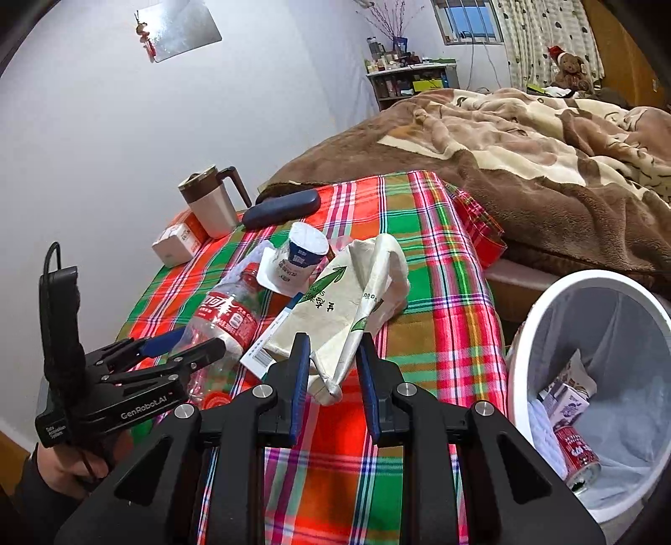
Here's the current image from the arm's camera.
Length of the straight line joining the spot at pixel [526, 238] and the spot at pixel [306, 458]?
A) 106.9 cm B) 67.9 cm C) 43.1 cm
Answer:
C) 43.1 cm
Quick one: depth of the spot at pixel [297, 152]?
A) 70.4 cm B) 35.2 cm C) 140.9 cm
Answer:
C) 140.9 cm
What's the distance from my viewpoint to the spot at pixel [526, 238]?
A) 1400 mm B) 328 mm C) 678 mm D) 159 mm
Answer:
B) 328 mm
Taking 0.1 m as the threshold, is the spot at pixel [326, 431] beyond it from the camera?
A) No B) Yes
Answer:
B) Yes
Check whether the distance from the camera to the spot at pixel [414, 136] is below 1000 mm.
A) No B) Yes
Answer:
B) Yes
